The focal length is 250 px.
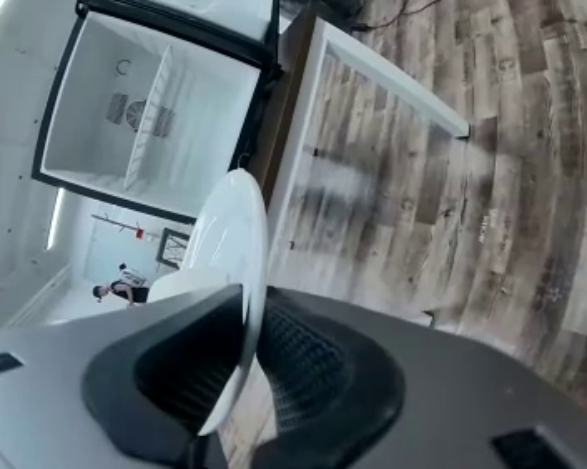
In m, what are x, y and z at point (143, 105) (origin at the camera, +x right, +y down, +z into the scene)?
(-0.427, -0.352, 0.570)

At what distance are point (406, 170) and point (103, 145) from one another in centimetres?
118.8

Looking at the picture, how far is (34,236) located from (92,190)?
15.253 ft

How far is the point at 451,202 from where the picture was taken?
891 mm

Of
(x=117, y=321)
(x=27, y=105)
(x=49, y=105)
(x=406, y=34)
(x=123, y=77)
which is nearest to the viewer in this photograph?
(x=117, y=321)

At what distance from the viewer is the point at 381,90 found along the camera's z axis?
125.5 cm

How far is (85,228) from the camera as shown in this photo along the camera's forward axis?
3.27 meters

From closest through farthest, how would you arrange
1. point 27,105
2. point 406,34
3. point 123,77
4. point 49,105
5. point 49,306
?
point 49,105
point 123,77
point 406,34
point 27,105
point 49,306

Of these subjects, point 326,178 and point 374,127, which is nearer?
point 374,127

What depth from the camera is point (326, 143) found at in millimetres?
1674

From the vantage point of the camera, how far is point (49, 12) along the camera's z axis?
53.64 inches

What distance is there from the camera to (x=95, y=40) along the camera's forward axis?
35.0 centimetres

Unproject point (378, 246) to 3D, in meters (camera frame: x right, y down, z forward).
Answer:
(0.392, 0.066, 1.181)

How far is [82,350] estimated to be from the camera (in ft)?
0.18

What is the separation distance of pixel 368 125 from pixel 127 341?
1506mm

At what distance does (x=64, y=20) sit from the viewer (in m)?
1.66

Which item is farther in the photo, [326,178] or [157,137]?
[326,178]

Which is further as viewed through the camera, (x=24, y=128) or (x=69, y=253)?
(x=69, y=253)

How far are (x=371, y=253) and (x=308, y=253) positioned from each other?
52.9cm

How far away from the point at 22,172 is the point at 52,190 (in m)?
0.69

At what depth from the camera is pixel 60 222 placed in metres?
3.19

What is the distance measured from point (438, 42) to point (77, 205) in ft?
15.61

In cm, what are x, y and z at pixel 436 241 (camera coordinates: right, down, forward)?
(54.4, 4.7, 93.4)
